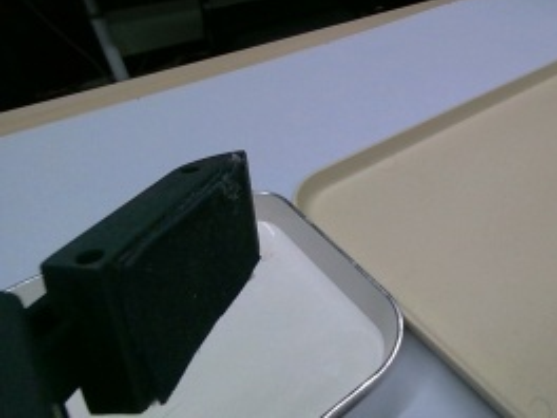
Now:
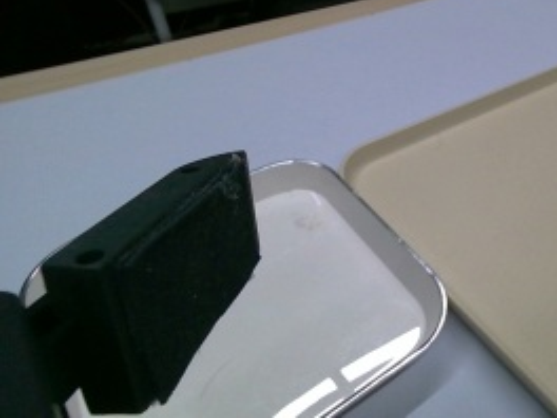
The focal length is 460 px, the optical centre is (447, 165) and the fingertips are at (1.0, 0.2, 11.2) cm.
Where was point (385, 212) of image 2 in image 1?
[339, 236]
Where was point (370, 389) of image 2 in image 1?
[332, 415]
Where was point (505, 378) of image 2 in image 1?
[467, 396]
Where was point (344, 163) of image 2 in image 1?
[298, 191]
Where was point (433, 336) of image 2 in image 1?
[389, 360]
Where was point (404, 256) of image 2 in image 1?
[359, 280]
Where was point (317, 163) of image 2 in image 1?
[269, 193]
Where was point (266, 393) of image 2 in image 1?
out of view
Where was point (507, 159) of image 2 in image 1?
[463, 175]
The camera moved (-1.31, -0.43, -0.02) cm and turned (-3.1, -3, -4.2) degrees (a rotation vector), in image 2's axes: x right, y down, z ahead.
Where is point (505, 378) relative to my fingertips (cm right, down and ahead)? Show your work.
In image 1: (467, 396)
Lens distortion: small
Corrected for the turn = (467, 396) rotated by (3.1, 3, 4.2) degrees = (475, 368)
Parallax in x = 475 − 505 = -30 px
Pixels from centre = 475 − 447 = 28 px
Depth = (focal length × move right − pixels from centre × move ahead) / parallax = (460 × (-1.31) − 28 × (-0.02)) / (-30) = (-602.6 − (-0.56)) / (-30) = -602.04 / (-30) = 20.1 cm
Right of the camera = (x − centre x) × depth / focal length = (505 − 447) × 20.1 / 460 = 2.5 cm
Down from the camera = (y − centre y) × depth / focal length = (378 − 165) × 20.1 / 460 = 9.3 cm
Offset = (right, down, depth) − fingertips = (2.5, 9.3, 20.1) − (1.0, 0.2, 11.2) = (1.5, 9.1, 8.9) cm
Between the fingers? no
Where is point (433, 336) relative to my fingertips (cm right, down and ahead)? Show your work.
In image 1: (389, 360)
Lens distortion: small
Corrected for the turn = (389, 360) rotated by (3.1, 3, 4.2) degrees = (401, 327)
Parallax in x = 401 − 433 = -32 px
Pixels from centre = 401 − 447 = -46 px
Depth = (focal length × move right − pixels from centre × move ahead) / parallax = (460 × (-1.31) − (-46) × (-0.02)) / (-32) = (-602.6 − 0.92) / (-32) = -603.52 / (-32) = 18.9 cm
Right of the camera = (x − centre x) × depth / focal length = (433 − 447) × 18.9 / 460 = -0.6 cm
Down from the camera = (y − centre y) × depth / focal length = (336 − 165) × 18.9 / 460 = 7.0 cm
Offset = (right, down, depth) − fingertips = (-0.6, 7.0, 18.9) − (1.0, 0.2, 11.2) = (-1.6, 6.8, 7.7) cm
Between the fingers? no
